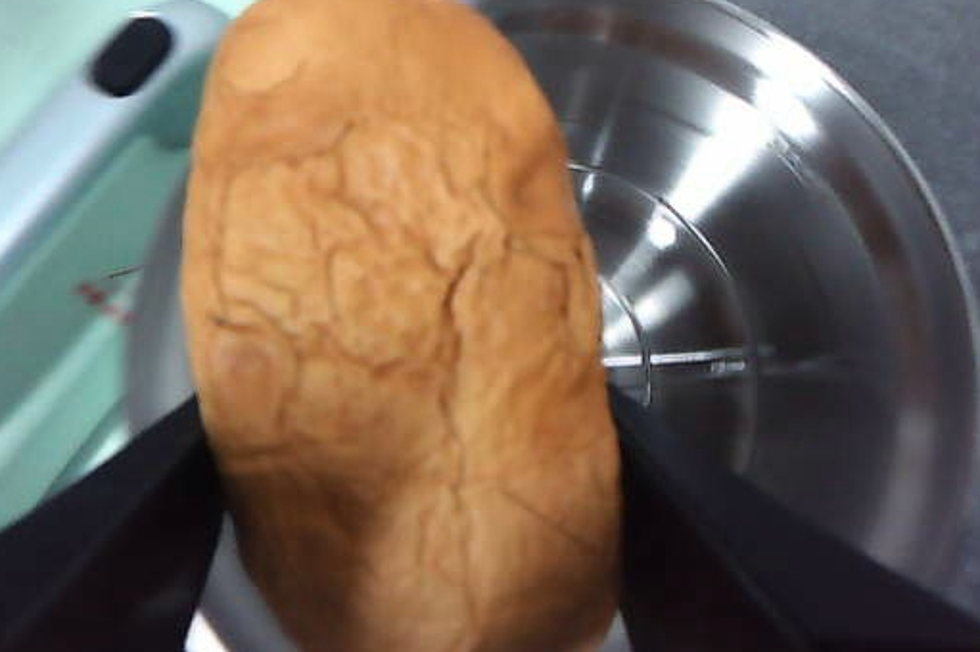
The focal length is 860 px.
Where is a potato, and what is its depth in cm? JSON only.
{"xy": [399, 340], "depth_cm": 8.8}
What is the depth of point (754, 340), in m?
0.186
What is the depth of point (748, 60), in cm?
17.0
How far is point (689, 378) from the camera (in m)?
0.197
